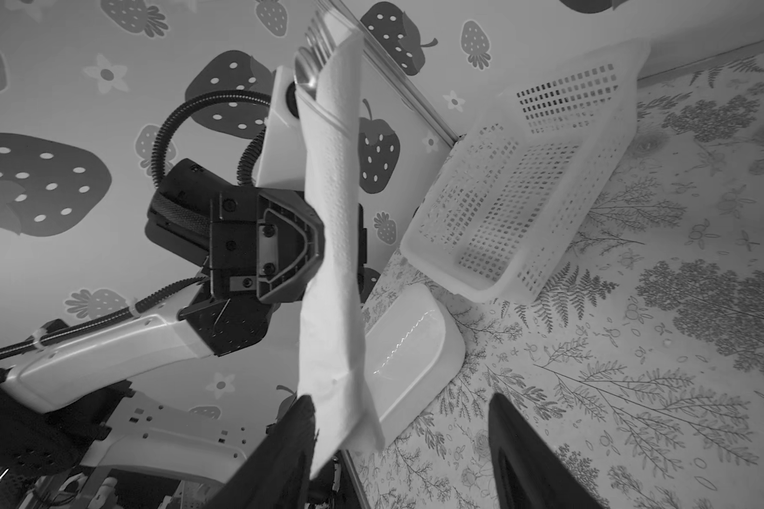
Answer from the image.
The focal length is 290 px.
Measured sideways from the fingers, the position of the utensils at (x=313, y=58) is 38 millimeters to the left.
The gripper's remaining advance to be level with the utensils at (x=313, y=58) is 91 millimeters.
